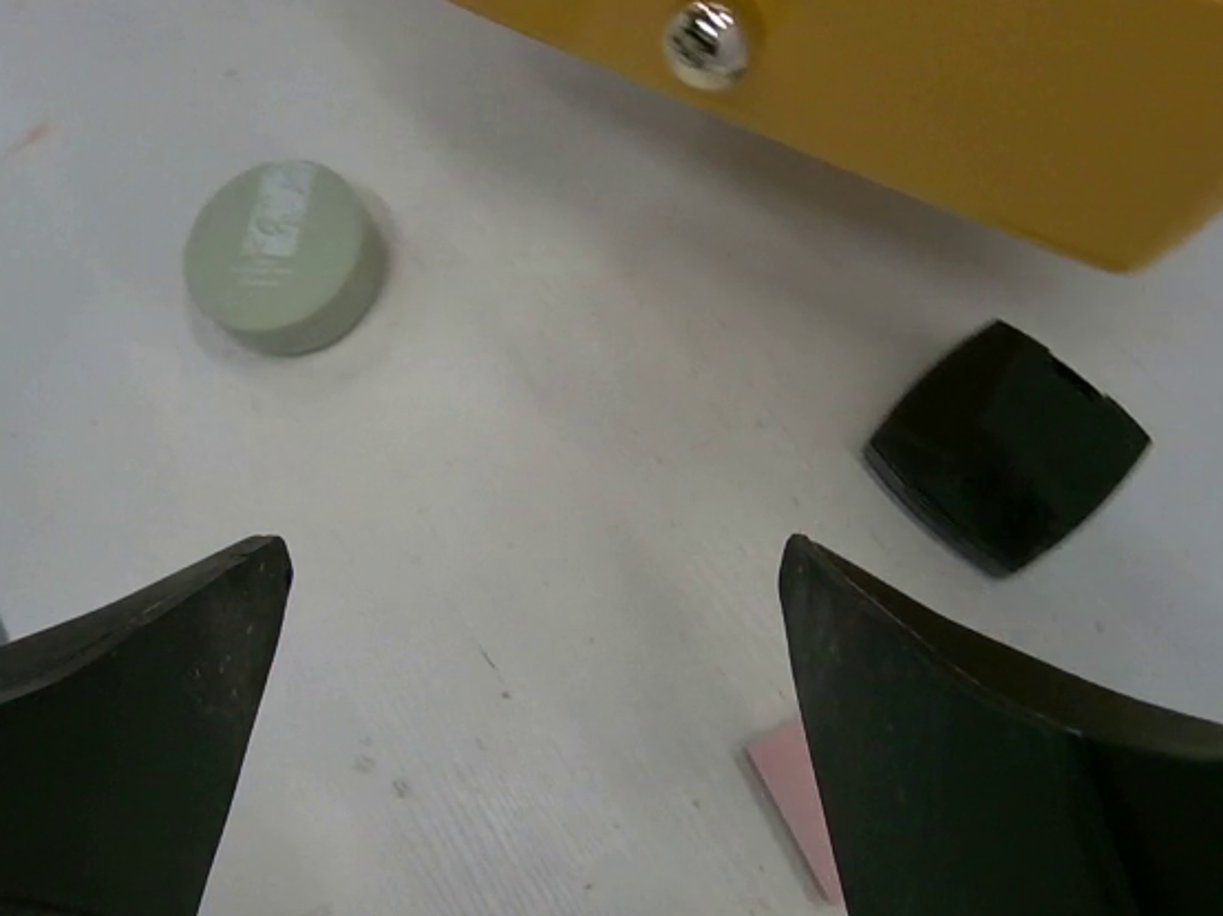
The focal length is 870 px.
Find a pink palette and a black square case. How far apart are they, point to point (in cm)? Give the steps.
Pink palette: at (789, 795), depth: about 26.7 cm
Black square case: at (1009, 446), depth: about 27.3 cm
Offset across the image: about 13.0 cm
Depth offset = 27.3 - 26.7 = 0.6 cm
Straight-line distance = sqrt(offset across the image^2 + depth offset^2) = sqrt(13.0^2 + 0.6^2) = 13.0 cm
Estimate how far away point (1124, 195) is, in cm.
18.4
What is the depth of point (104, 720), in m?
0.092
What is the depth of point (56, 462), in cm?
36.1
